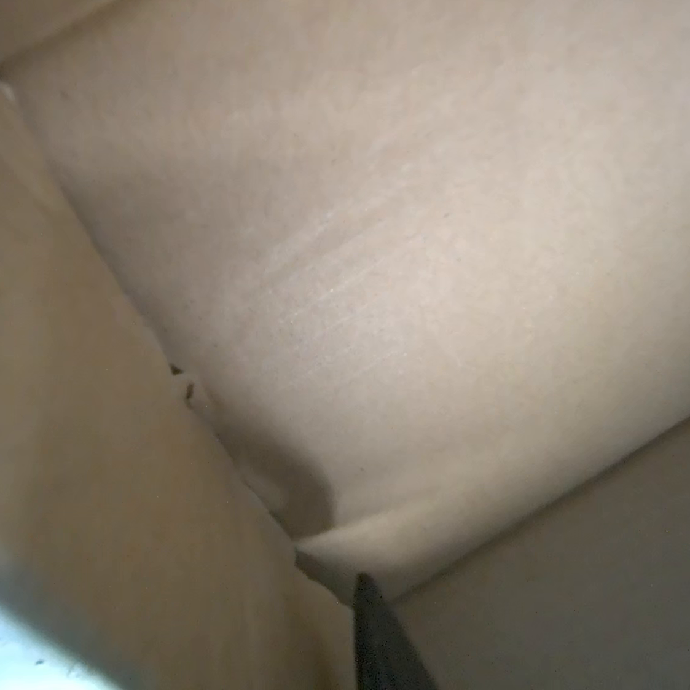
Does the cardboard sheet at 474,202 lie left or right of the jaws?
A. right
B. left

A. right

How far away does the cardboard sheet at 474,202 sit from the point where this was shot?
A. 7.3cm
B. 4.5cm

A. 7.3cm

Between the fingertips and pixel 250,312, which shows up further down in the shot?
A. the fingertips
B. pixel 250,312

A. the fingertips

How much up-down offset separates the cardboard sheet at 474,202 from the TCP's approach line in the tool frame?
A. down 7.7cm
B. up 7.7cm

B. up 7.7cm

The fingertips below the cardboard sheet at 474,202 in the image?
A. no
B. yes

B. yes

